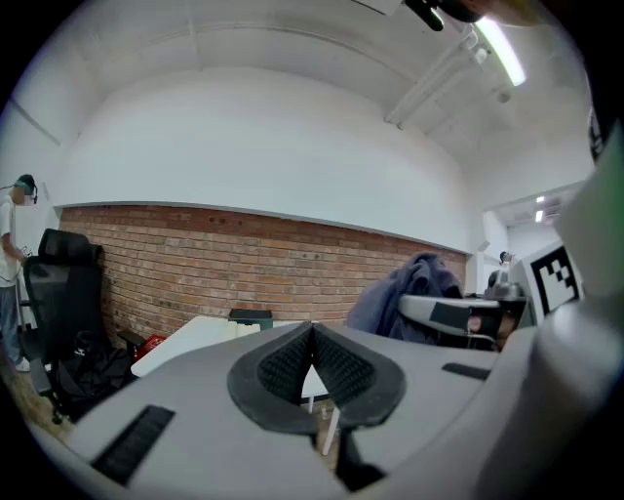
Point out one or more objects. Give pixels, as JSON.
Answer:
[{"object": "person", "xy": [11, 263]}]

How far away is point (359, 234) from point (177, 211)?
4.441 ft

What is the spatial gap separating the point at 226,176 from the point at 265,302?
0.827 metres

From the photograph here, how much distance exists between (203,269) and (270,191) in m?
0.648

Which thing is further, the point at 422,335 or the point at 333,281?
the point at 333,281

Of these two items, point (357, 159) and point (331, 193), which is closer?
point (331, 193)

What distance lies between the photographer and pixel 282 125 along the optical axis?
0.902 meters

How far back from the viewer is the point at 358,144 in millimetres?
1081

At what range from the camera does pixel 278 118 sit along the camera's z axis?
89.9 centimetres

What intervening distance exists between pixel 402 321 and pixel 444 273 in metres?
0.072

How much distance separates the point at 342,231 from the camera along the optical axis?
1.104 meters

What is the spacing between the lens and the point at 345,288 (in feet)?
3.492

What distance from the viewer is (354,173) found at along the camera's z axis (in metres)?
1.026

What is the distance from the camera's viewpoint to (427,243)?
125.8 cm

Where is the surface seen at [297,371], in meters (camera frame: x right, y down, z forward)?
(-0.010, 0.084, 0.084)

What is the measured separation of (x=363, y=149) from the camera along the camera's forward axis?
1087mm

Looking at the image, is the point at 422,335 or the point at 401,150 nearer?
the point at 422,335

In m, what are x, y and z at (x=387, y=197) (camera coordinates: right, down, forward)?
(0.622, -0.426, 1.097)
